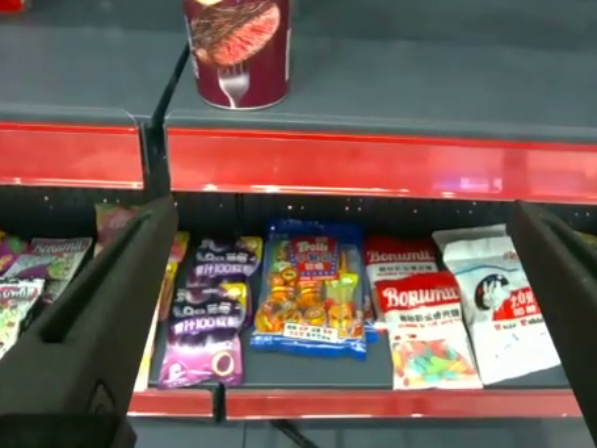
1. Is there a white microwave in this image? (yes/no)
no
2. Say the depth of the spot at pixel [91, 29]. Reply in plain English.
Measured from the camera, the spot at pixel [91, 29] is 0.374 m away.
